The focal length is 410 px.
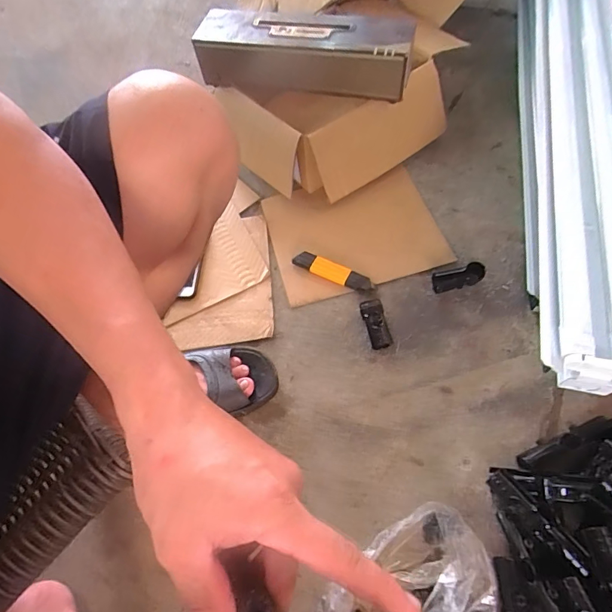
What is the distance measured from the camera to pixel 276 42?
0.723 meters

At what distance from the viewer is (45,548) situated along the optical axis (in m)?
0.378

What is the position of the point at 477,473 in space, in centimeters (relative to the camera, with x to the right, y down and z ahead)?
(23.7, 23.2, 56.5)

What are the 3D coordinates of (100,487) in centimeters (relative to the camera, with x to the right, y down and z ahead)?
(-19.9, 17.6, 39.5)

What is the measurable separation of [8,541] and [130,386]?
0.274 meters

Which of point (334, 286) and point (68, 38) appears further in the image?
point (68, 38)

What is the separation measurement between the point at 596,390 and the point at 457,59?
88.8 centimetres

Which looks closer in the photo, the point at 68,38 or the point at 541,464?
the point at 541,464

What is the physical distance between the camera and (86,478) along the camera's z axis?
1.291ft

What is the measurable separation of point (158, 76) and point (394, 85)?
501 millimetres

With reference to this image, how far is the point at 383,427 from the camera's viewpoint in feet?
1.970

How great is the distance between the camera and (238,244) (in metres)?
0.771

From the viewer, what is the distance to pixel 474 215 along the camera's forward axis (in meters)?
0.781

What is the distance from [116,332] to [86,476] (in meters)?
0.232

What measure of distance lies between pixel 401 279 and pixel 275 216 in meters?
0.270

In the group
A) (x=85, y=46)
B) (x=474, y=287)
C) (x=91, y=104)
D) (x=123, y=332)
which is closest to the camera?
(x=123, y=332)

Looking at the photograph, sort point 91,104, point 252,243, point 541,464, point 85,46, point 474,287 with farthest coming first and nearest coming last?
1. point 85,46
2. point 252,243
3. point 474,287
4. point 541,464
5. point 91,104

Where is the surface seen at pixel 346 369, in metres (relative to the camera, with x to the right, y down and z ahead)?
(0.065, 0.100, 0.647)

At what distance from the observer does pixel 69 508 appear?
0.387 metres

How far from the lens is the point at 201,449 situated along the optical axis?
225 mm

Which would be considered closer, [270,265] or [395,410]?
[395,410]

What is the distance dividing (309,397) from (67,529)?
0.343 m

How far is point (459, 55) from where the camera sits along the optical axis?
39.22 inches
